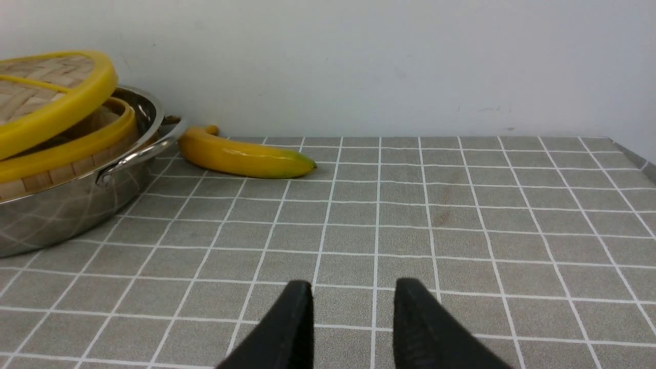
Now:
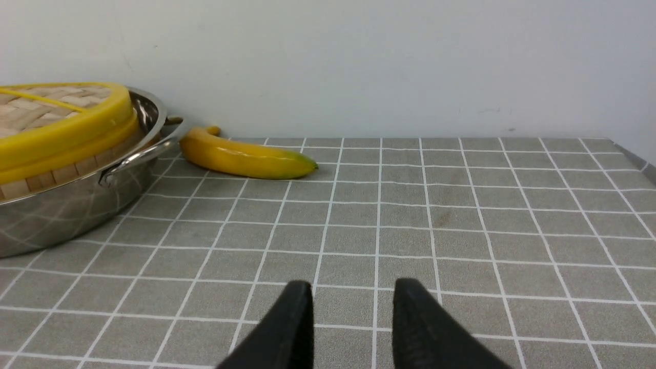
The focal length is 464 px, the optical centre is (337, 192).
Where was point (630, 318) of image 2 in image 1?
[630, 317]
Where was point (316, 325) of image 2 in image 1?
[315, 325]
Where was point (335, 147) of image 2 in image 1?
[334, 146]
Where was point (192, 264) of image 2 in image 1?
[191, 264]
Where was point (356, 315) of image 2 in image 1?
[355, 315]
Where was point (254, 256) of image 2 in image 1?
[253, 255]
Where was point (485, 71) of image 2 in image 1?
[484, 70]
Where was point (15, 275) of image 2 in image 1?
[13, 275]
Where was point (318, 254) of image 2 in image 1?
[316, 253]
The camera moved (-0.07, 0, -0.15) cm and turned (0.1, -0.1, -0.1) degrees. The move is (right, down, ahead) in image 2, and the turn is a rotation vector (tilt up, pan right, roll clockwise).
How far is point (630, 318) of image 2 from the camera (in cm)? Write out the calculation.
Same point in image 1: (630, 317)
Lens distortion: small
Without the rotation = (630, 317) rotated by (-0.1, 0.1, 0.1) degrees = (631, 319)
Disparity in x = 631 - 630 = 1 px, too small to triangulate
Estimated depth ~ 32.5 cm
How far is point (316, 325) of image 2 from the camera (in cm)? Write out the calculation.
Same point in image 1: (315, 325)
Lens distortion: small
Without the rotation = (315, 325) rotated by (-0.1, 0.1, 0.1) degrees = (316, 326)
Disparity in y = 326 - 325 = 1 px, too small to triangulate
Estimated depth ~ 33.1 cm
